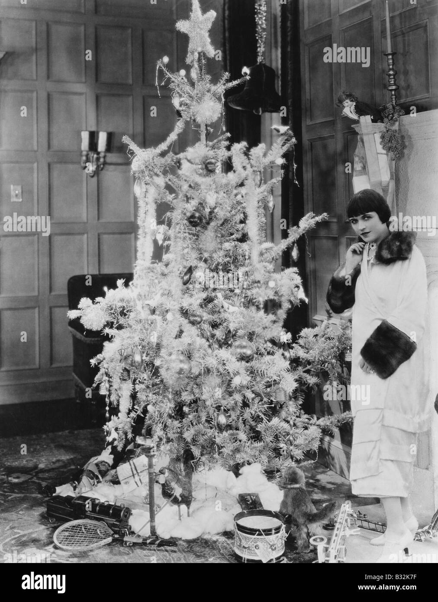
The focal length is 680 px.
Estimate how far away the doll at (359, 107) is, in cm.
336.3
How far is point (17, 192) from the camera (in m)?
5.816
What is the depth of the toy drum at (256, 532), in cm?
301.2
